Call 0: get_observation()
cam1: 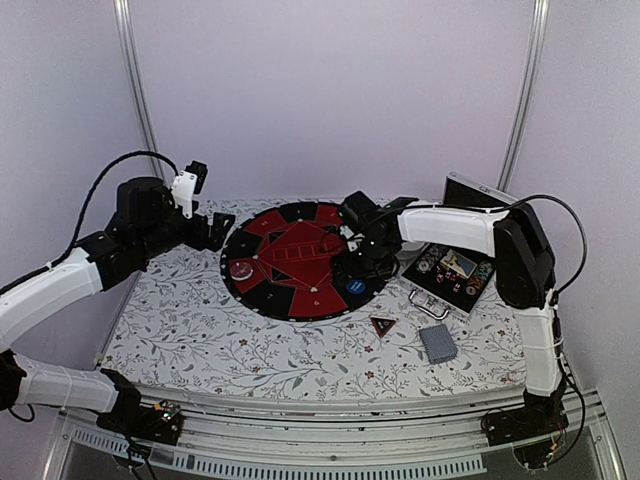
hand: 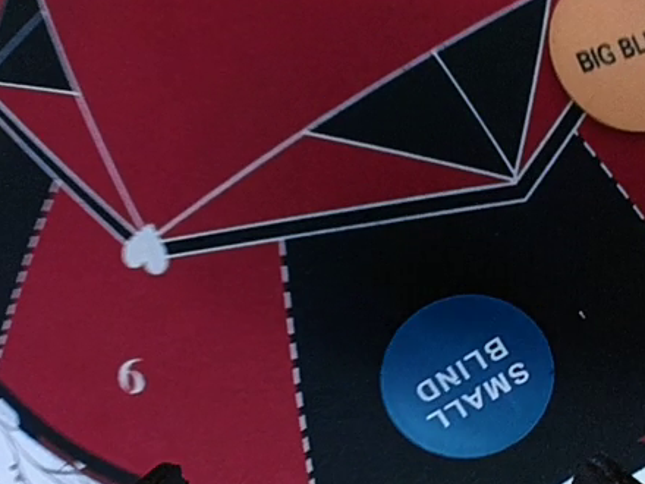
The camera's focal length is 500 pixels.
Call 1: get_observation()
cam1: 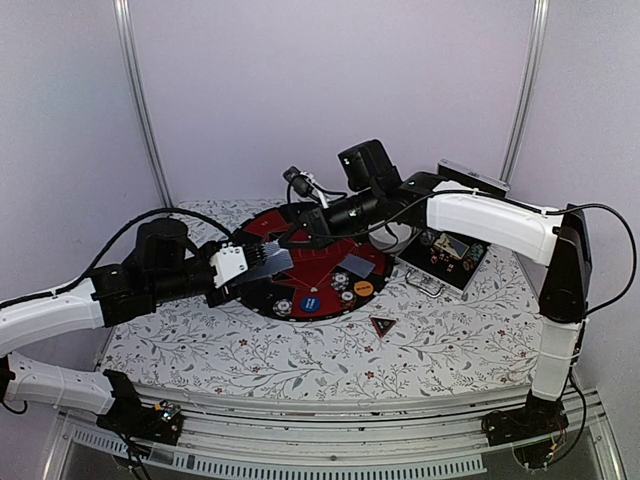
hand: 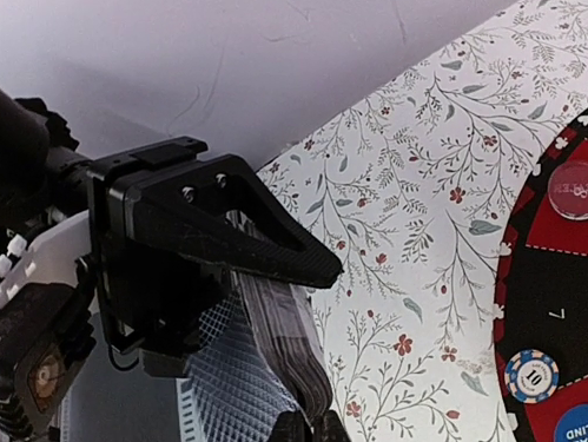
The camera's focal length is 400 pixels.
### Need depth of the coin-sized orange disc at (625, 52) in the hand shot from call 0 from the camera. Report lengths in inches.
4.5

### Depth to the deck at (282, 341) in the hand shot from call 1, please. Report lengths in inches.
4.5

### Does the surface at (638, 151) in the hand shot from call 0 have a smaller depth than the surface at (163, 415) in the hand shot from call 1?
yes

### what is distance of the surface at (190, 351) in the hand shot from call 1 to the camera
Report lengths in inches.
6.7

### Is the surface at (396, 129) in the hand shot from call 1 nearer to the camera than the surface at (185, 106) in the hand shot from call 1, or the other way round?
surface at (396, 129) in the hand shot from call 1

